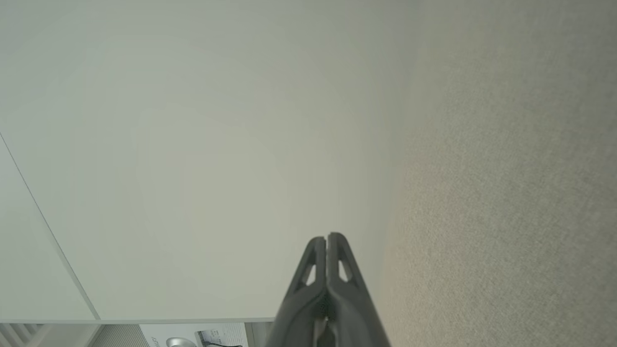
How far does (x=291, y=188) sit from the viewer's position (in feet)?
2.629

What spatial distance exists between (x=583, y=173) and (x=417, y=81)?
0.796 feet

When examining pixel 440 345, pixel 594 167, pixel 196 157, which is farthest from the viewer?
pixel 196 157

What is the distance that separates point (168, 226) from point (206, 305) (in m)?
0.303

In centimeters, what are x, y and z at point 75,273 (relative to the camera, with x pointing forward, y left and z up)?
(88.7, 67.4, -29.0)

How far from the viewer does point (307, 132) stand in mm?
741

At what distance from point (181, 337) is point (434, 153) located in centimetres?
155.0

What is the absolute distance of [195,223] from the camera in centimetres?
84.1

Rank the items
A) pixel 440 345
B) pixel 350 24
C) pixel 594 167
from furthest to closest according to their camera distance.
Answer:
1. pixel 350 24
2. pixel 440 345
3. pixel 594 167

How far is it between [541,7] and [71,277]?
116.7 centimetres

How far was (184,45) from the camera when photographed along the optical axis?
2.183 feet

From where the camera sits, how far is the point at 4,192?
0.776 metres

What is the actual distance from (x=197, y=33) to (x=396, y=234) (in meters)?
0.569

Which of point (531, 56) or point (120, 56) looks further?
point (120, 56)

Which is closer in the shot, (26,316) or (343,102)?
(343,102)

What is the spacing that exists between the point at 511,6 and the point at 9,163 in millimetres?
1015

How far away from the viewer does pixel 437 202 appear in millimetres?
270

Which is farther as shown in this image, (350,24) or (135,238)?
(135,238)

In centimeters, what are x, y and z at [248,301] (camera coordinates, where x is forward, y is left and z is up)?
(96.4, 19.0, -41.1)

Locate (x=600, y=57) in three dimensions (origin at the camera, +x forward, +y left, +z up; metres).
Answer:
(0.119, -0.120, 0.048)

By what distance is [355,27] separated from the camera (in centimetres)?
65.0

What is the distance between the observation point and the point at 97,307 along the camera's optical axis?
0.950 m

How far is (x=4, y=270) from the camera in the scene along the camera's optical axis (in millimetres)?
885
